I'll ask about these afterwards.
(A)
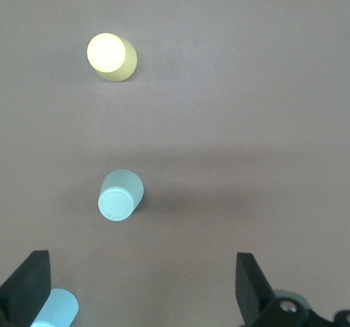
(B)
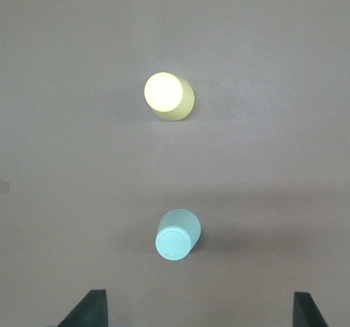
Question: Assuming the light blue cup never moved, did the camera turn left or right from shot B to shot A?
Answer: right

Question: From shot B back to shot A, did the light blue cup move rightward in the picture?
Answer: no

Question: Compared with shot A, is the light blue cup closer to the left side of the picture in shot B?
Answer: no

